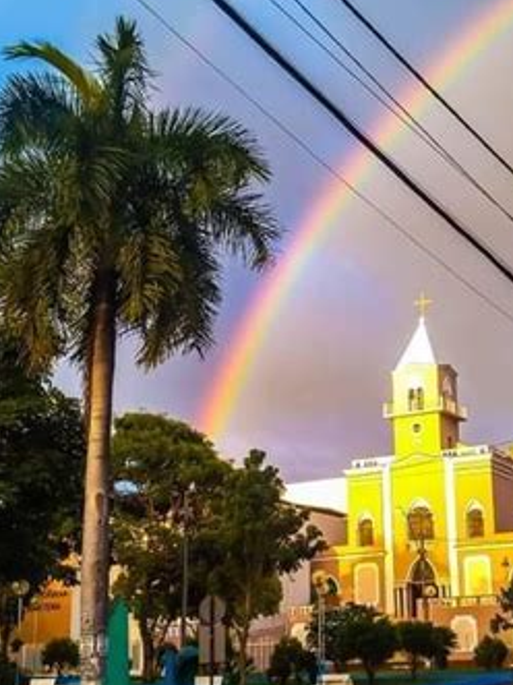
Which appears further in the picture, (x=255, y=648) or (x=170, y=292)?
(x=255, y=648)

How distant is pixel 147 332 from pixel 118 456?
3058 centimetres

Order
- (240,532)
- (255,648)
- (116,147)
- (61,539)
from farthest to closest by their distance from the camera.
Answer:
(255,648)
(240,532)
(61,539)
(116,147)

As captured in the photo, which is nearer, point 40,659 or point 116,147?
point 116,147

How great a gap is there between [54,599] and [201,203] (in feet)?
201

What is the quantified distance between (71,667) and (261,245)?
158 feet

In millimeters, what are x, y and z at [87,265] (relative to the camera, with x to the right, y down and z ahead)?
(-3176, -1445, 22702)

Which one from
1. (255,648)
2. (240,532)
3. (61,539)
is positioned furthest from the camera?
(255,648)

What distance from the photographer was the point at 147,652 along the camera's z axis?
185 feet

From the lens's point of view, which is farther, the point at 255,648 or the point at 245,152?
the point at 255,648

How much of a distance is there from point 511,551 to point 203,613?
60.6 meters

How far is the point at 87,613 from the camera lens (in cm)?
2185

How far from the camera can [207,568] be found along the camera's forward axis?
1979 inches

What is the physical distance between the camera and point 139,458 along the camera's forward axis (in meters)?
52.6

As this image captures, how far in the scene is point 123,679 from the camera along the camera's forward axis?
1411 inches

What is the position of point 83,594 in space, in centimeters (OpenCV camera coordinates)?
(-314, 461, 2185)

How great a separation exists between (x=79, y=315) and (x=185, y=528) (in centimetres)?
2886

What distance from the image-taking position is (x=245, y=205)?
23.0 metres

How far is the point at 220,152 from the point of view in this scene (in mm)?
22425

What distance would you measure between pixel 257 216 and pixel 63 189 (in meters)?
3.95

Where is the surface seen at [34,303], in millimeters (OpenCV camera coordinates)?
(-4056, -717, 22035)

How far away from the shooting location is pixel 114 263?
73.8 ft

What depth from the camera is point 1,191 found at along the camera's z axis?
71.6ft
